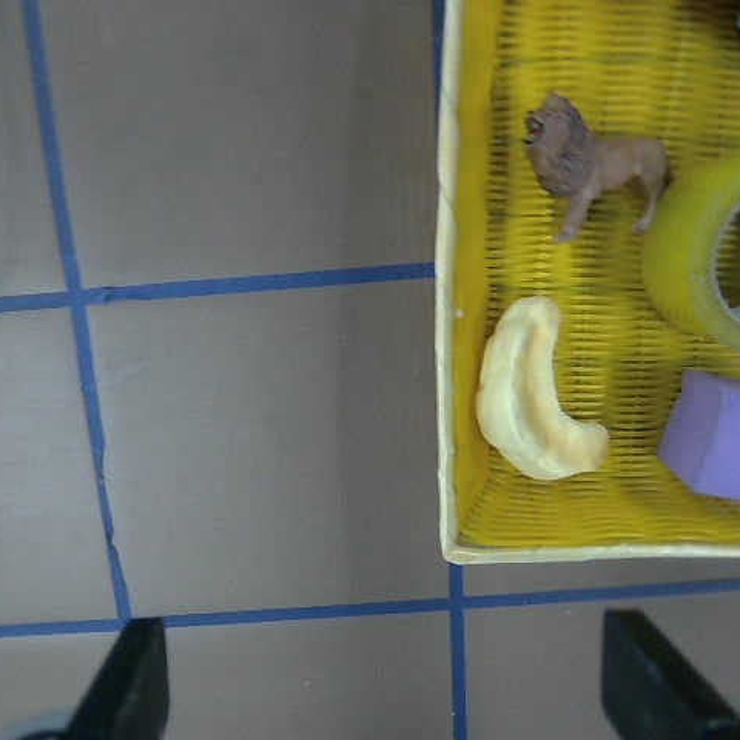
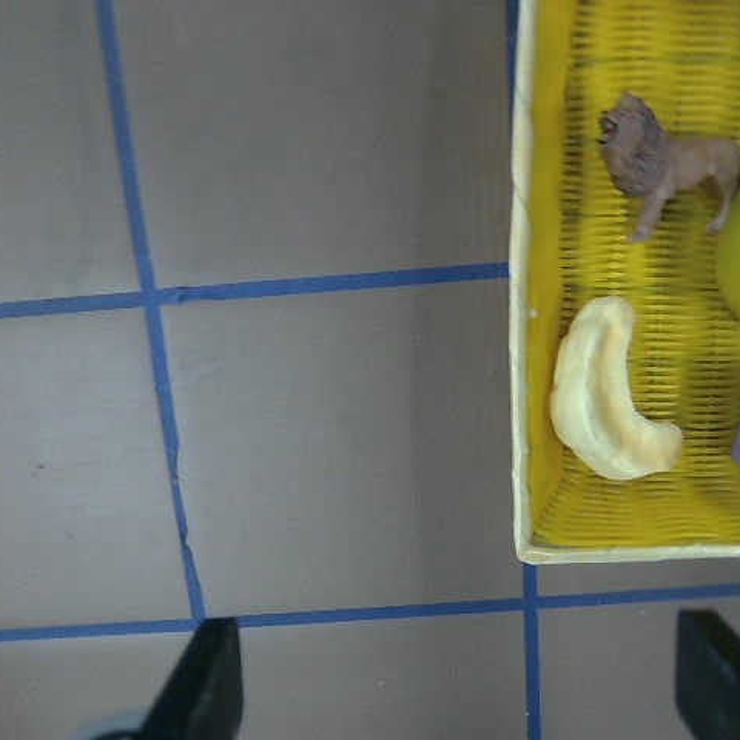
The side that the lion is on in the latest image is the right.
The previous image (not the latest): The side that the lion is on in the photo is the right.
